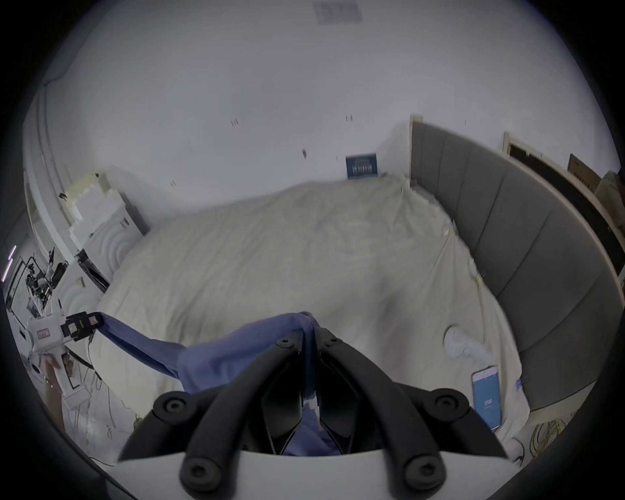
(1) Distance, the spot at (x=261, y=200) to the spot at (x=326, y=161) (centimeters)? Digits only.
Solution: 42.8
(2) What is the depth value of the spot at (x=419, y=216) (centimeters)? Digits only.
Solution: 59.3
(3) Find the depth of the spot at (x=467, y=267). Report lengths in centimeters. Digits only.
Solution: 38.2
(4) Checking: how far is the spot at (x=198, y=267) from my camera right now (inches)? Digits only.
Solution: 26.0
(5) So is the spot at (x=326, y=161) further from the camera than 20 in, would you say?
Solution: Yes
